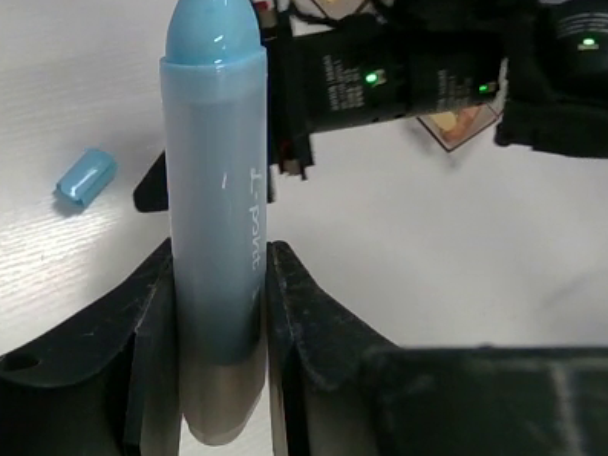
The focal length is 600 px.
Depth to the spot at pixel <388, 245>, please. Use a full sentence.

The spot at pixel <388, 245> sits 498 mm from the camera.

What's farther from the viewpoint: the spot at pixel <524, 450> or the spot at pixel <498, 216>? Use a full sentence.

Of the spot at pixel <524, 450> and the spot at pixel <498, 216>, the one sitting further away is the spot at pixel <498, 216>.

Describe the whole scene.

A light-blue, marker-shaped object is held upright in the view by a dark gripper, over a whitish-grey surface. A small blue cylindrical piece lies on the surface to the left. Behind, a black robot arm with small green lights reaches across the top, partly covering a box-like item with something yellowish in it.

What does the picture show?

A close-up wrist-camera view shows a light-blue, marker-like object held between dark gripper fingers above a pale surface.

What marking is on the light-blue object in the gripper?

It has pale, whitish lettering running along its side.

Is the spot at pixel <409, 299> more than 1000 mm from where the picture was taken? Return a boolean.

False

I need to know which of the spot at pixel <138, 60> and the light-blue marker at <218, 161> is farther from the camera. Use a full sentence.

Of the two, the spot at pixel <138, 60> and the light-blue marker at <218, 161>, the farther is the spot at pixel <138, 60>.

